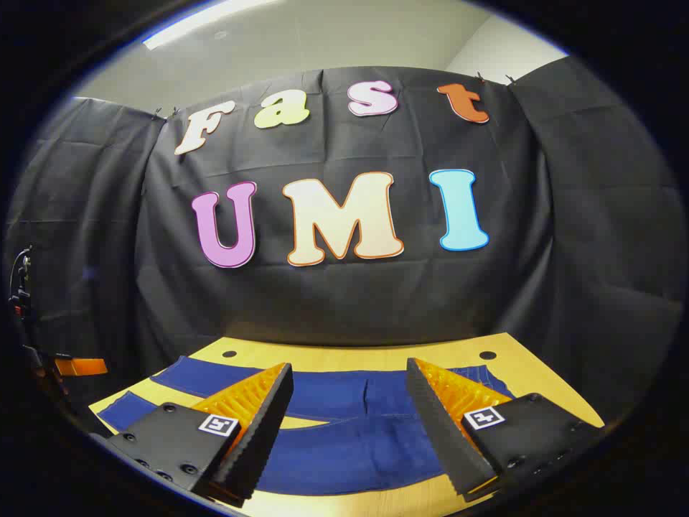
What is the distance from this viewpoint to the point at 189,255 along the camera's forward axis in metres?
0.679

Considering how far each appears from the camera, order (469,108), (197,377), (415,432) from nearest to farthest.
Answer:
(415,432) < (197,377) < (469,108)

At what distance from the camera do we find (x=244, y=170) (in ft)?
2.193

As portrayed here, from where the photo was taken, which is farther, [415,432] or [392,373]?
[392,373]

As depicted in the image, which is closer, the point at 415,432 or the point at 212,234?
the point at 415,432

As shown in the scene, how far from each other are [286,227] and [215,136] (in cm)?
60.3

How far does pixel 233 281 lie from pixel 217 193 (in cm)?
34.1

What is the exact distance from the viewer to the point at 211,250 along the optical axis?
2.193 feet

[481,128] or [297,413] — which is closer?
[297,413]

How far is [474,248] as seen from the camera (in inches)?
23.29

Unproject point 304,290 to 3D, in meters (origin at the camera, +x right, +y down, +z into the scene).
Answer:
(-0.115, 0.104, 0.650)

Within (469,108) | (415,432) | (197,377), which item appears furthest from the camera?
(469,108)

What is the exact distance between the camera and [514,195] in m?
0.573

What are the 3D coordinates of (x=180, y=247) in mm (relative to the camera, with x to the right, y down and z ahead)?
(-591, -50, 677)

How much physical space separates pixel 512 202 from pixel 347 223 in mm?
540

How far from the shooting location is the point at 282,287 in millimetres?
655

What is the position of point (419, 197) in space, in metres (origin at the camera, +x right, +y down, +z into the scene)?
(0.214, -0.200, 0.614)

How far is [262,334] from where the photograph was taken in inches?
27.20

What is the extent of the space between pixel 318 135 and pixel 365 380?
0.833 meters

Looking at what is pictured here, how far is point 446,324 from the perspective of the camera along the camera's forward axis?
61.8 centimetres

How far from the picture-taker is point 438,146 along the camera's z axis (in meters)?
0.614

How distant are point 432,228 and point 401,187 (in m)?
0.161

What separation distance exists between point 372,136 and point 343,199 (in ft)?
0.894
